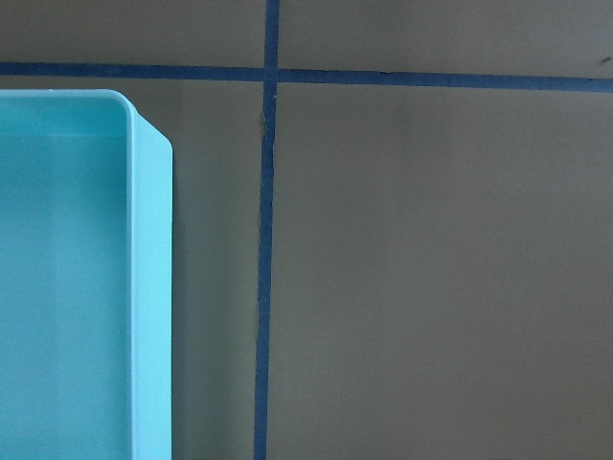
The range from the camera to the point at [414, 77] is 35 centimeters.
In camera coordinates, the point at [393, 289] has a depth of 36 centimeters.
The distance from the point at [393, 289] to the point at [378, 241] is 4 centimeters.
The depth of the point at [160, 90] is 35 centimeters.
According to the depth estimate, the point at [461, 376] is 36 centimeters from the camera.
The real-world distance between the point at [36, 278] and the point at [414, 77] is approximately 34 centimeters.
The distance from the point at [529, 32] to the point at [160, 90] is 30 centimeters.
